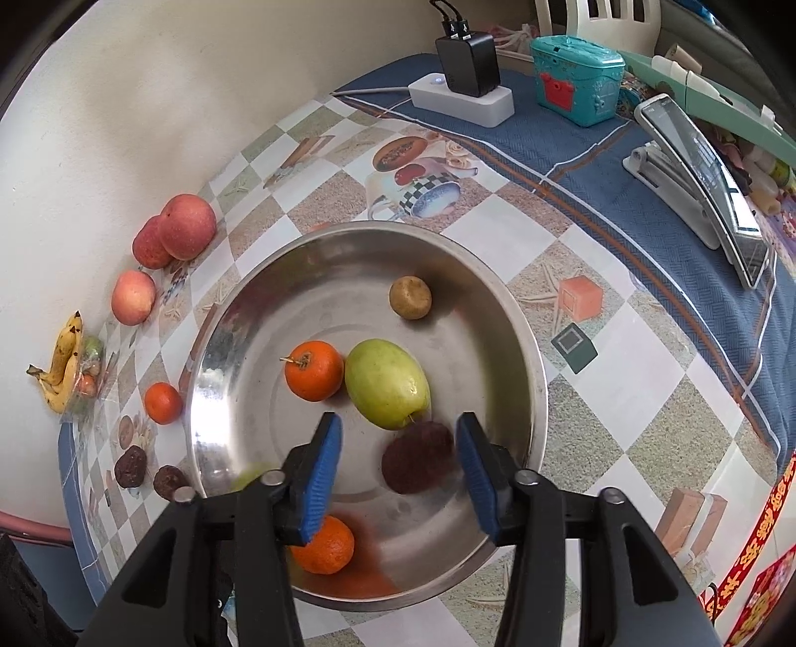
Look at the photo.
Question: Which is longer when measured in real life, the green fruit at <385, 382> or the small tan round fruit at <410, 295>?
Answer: green fruit

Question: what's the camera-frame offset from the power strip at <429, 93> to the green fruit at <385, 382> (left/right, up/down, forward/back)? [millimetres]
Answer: 40 left, then 281 down, then 100 back

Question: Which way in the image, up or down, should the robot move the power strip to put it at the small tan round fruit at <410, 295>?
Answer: down

